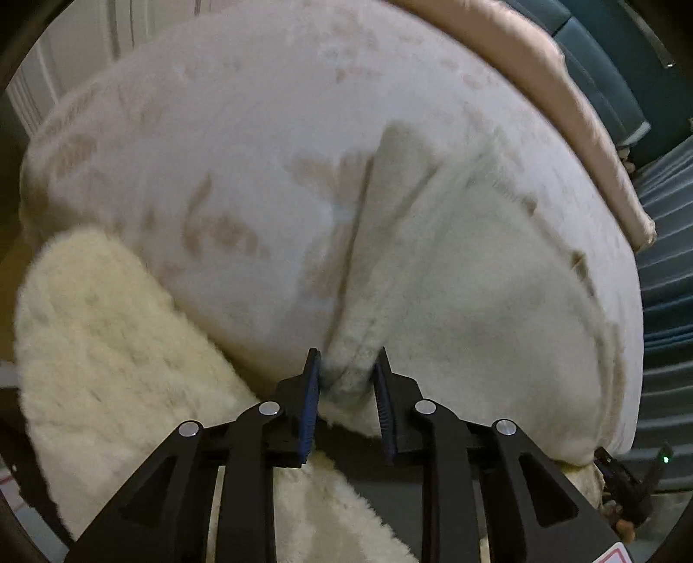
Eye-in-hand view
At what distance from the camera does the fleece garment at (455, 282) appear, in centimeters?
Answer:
17.6 centimeters
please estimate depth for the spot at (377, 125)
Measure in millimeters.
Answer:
204 millimeters
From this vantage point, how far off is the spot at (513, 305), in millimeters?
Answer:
194 millimeters
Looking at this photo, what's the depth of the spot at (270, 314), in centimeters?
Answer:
14.2 centimeters
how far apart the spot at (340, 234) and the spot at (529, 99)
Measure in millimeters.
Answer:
890 millimeters
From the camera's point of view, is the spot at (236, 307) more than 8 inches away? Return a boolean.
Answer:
false
